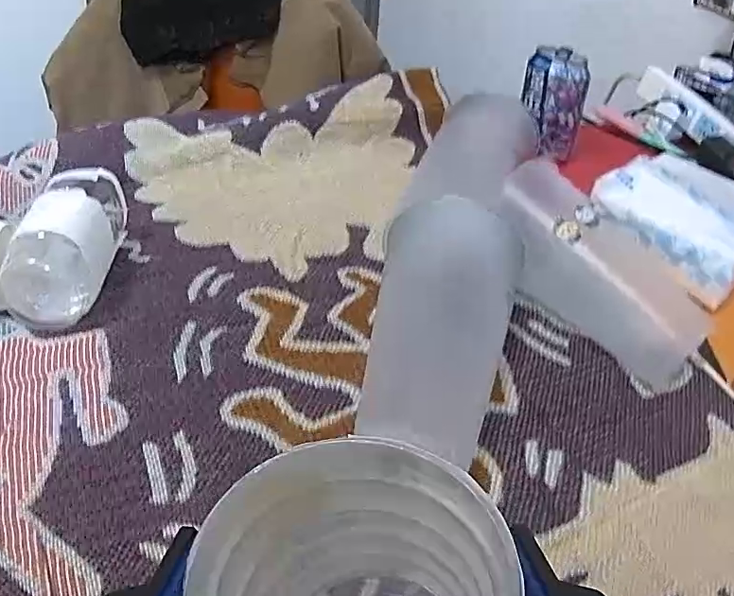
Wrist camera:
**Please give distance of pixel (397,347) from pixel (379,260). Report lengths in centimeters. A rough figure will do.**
Straight line: 15 cm.

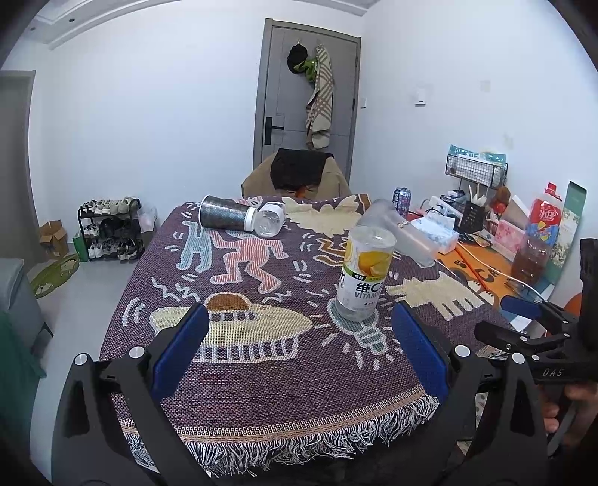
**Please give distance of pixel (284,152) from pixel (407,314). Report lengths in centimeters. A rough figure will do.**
Straight line: 127 cm.

